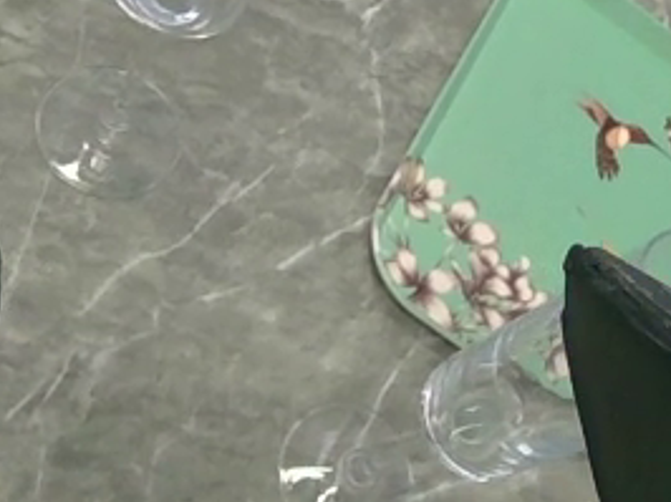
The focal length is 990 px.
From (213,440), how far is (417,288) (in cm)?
13.8

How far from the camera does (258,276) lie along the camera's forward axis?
497 mm

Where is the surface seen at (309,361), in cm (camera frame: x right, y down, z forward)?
(-1.3, 5.3, 49.1)

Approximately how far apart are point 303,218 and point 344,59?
11.0 centimetres

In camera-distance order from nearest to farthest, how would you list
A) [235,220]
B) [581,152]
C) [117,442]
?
1. [117,442]
2. [235,220]
3. [581,152]

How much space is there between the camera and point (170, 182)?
1.626ft

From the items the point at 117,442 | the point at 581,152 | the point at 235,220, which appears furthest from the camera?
the point at 581,152

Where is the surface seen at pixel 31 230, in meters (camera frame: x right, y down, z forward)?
(-0.141, -0.010, 0.457)

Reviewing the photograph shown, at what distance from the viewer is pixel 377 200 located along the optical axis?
1.780 feet

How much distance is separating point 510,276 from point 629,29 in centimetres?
23.3

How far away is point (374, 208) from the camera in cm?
54.0

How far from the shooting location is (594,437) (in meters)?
0.138

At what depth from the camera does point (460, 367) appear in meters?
0.359

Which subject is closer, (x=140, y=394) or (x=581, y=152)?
(x=140, y=394)

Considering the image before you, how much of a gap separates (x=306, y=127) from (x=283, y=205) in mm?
52

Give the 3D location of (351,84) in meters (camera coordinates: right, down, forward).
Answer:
(0.009, -0.097, 0.566)

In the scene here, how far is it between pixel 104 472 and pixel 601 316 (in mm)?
339

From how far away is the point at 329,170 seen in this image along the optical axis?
538 mm

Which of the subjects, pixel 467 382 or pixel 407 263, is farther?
pixel 407 263

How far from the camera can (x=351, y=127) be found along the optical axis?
0.555 meters

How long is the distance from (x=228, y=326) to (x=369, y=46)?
201 millimetres

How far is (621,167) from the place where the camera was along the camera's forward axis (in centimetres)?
62.3

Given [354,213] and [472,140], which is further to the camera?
[472,140]
